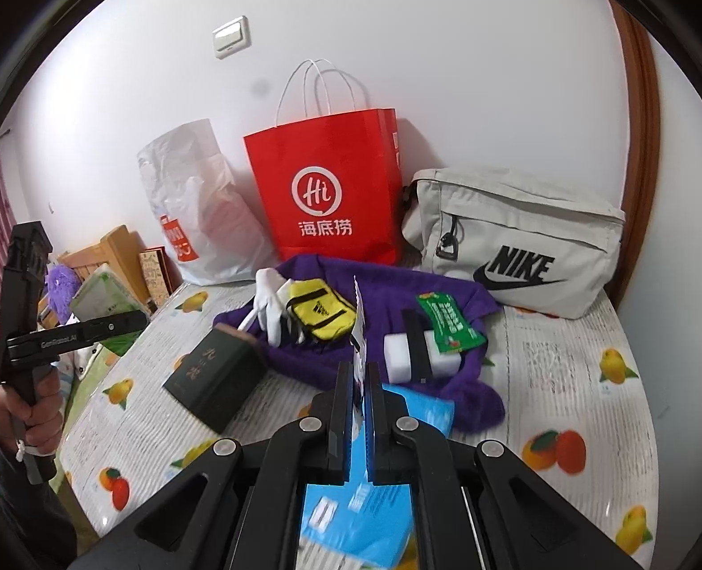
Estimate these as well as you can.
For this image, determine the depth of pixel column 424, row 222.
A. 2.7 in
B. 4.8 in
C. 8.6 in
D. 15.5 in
D

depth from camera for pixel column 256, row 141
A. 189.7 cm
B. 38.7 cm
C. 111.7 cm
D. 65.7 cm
B

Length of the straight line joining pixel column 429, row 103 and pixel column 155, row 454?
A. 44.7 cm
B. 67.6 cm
B

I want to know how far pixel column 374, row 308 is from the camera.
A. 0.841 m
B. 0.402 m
B

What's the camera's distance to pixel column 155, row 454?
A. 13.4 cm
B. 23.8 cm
B

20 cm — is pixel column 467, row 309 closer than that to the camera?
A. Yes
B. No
B

